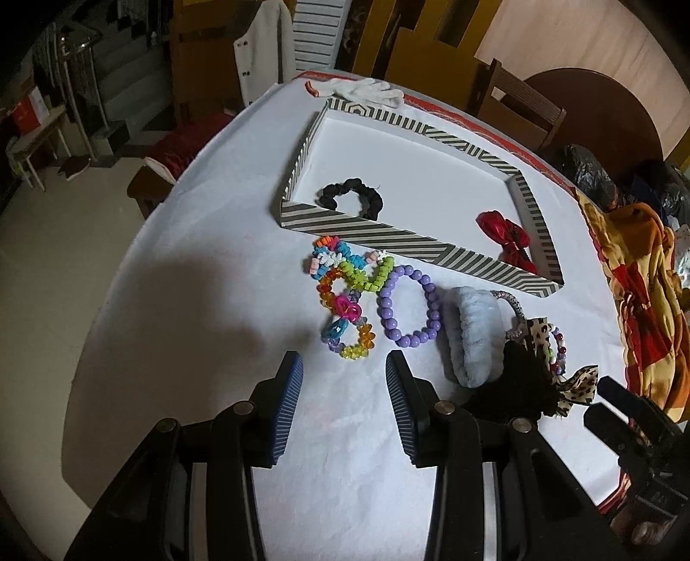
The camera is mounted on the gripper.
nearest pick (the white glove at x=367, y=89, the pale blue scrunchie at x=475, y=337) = pale blue scrunchie
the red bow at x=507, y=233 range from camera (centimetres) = 28
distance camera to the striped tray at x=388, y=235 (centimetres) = 22
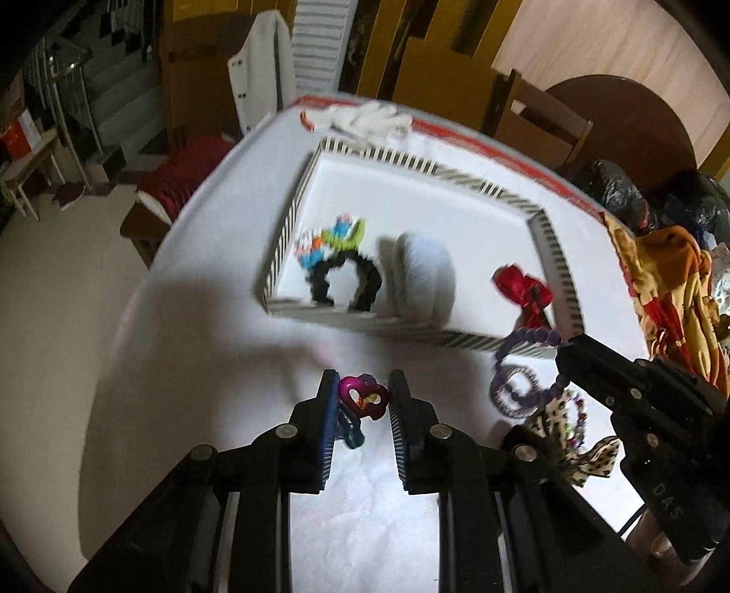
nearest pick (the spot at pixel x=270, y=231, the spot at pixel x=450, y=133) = spot at pixel x=270, y=231
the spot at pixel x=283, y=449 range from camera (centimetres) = 7
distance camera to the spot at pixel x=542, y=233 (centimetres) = 34
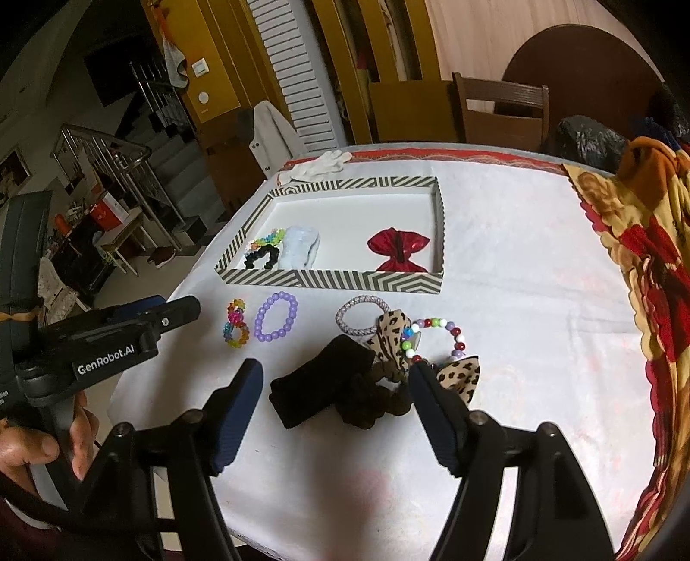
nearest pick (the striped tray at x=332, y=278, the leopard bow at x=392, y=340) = leopard bow
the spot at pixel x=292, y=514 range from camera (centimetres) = 18
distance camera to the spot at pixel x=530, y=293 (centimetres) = 26
